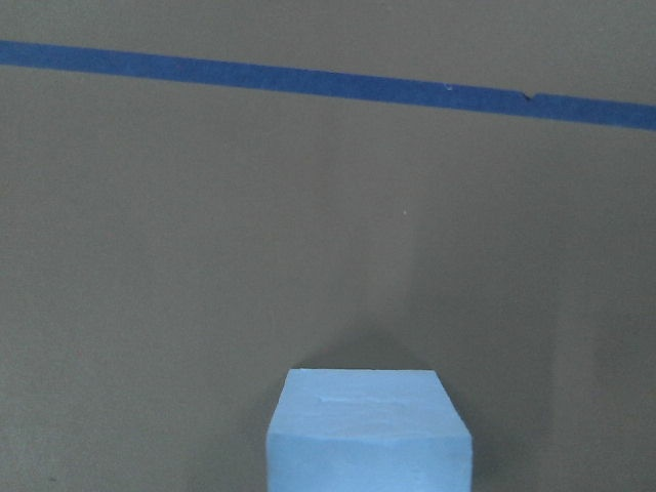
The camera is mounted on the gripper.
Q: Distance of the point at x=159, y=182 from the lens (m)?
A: Measured from the camera, the point at x=159, y=182 is 0.204m away.
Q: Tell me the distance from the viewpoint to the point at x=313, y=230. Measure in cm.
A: The depth of the point at x=313, y=230 is 20.3cm.
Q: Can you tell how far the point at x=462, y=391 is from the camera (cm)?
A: The estimated depth of the point at x=462, y=391 from the camera is 20.5cm.
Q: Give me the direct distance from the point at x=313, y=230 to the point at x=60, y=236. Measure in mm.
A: The segment joining the point at x=313, y=230 and the point at x=60, y=236 has a length of 110mm.
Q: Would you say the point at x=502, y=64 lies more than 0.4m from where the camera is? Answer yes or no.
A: No.
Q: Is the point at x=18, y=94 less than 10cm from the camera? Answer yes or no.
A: No.
